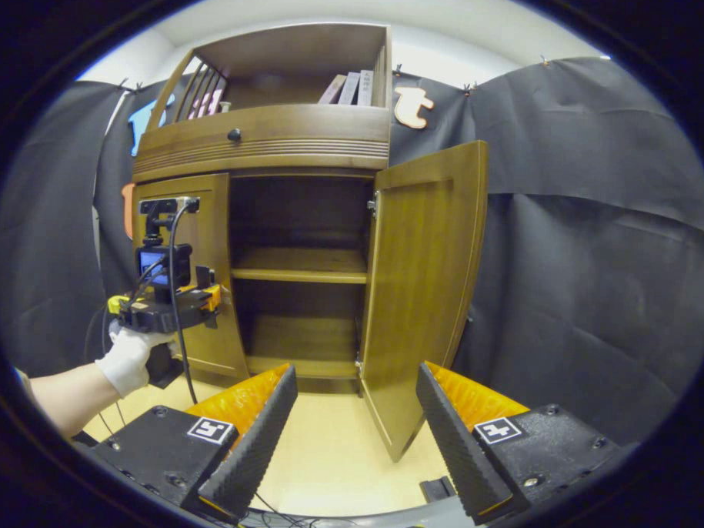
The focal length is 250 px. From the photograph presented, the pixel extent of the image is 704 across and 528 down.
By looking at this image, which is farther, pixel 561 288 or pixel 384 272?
pixel 561 288

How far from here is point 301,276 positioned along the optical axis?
464mm

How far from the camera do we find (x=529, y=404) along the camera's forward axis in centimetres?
56.0

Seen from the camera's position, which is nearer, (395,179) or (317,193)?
(395,179)

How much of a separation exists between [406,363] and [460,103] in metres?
1.38

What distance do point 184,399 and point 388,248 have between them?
690 millimetres

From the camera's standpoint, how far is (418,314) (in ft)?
0.90

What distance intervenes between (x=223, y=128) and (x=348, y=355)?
695 millimetres

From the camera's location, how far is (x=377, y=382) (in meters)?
0.43

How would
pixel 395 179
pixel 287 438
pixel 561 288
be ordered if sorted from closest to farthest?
pixel 395 179, pixel 287 438, pixel 561 288

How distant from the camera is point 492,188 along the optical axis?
2.883 ft

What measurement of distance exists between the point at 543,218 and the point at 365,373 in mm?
772

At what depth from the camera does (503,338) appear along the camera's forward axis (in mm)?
785

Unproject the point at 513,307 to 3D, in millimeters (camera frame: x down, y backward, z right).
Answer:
(178, -759, 603)

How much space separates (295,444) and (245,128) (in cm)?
75.4

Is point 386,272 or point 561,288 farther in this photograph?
point 561,288

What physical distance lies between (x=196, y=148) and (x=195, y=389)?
0.69 meters

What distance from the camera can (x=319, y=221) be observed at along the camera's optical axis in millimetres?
783

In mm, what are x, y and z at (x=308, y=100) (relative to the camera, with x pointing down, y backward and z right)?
(-676, -694, -160)

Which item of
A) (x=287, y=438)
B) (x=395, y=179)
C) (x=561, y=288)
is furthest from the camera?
(x=561, y=288)

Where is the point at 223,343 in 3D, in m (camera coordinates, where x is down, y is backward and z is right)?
(0.211, -0.495, -0.305)

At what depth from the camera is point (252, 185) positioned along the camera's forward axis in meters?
0.70

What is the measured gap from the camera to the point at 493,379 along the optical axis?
787 millimetres
